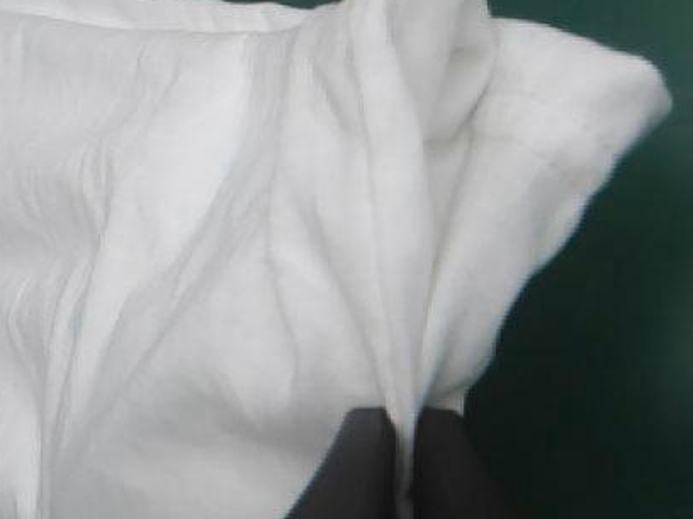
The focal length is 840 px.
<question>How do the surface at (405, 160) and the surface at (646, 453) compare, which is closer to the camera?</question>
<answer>The surface at (405, 160).</answer>
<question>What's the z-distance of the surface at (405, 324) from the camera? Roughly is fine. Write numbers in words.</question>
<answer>Thirteen centimetres.</answer>
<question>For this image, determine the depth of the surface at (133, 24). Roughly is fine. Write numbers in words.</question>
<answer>Twenty-four centimetres.</answer>
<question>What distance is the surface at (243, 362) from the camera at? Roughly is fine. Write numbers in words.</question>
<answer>Fifteen centimetres.</answer>
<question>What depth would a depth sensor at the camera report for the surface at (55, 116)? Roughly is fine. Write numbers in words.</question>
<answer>Twenty-four centimetres.</answer>
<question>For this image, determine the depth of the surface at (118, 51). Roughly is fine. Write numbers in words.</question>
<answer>Twenty-three centimetres.</answer>
